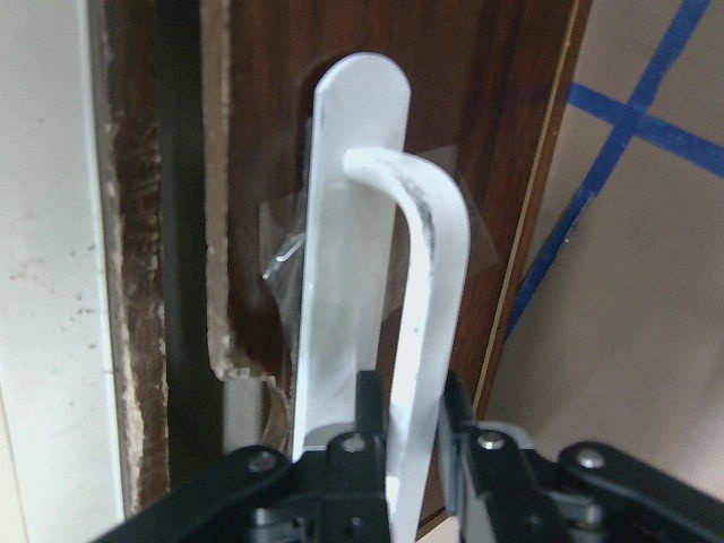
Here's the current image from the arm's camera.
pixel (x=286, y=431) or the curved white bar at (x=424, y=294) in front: the curved white bar at (x=424, y=294)
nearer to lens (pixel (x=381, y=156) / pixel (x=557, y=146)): pixel (x=381, y=156)
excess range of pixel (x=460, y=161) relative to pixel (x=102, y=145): 3.4 in
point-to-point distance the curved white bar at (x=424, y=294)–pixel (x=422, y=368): 0.8 in
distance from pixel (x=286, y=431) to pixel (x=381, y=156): 3.2 in
